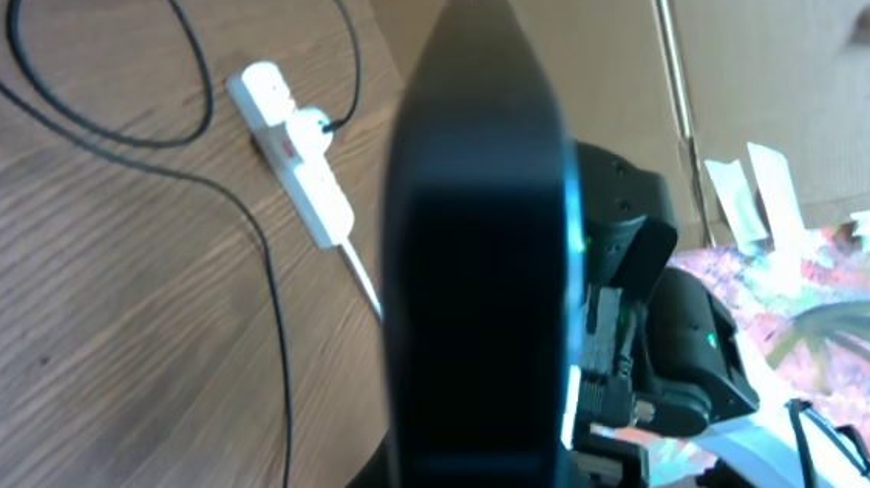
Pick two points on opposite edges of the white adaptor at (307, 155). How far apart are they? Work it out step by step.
Physical size ≈ 20.3 cm
Opposite edges: (253, 63), (350, 228)
Size in the image = √((350 − 253)² + (228 − 63)²) = 191 px
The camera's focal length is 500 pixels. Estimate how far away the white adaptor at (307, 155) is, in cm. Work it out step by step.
Distance from the camera = focal length × physical size / size in the image = 500 × 20.3 / 191 = 53.1 cm
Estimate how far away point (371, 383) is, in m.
0.608
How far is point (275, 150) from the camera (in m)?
0.511
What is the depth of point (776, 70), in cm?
74.9
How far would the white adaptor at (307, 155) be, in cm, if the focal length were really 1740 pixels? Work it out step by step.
Distance from the camera = focal length × physical size / size in the image = 1740 × 20.3 / 191 = 184.9 cm
